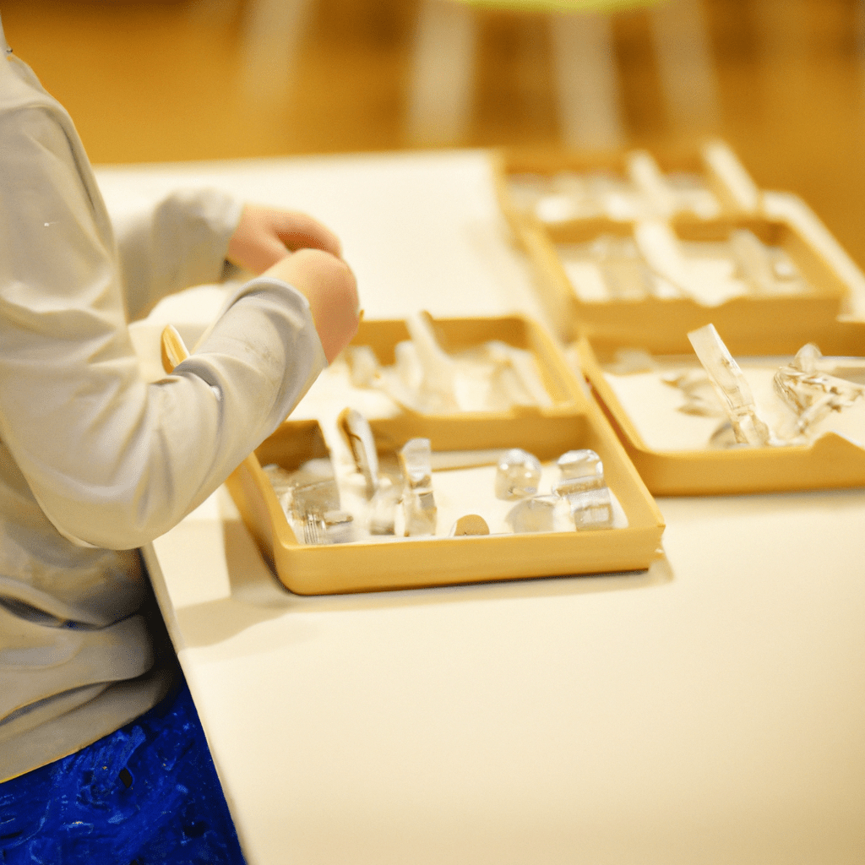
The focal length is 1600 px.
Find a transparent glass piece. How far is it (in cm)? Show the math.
Position in the image: (730, 387)
Endpoints: (699, 328), (760, 444)
Apparent size = √((760 - 699)² + (444 - 328)²) = 131 px
True size ≈ 8.3 cm
Distance = focal length · true size / apparent size = 1600 · 8.3 / 131 = 101.4 cm
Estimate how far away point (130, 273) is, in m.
1.088
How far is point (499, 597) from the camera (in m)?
0.916
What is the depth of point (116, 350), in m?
0.833
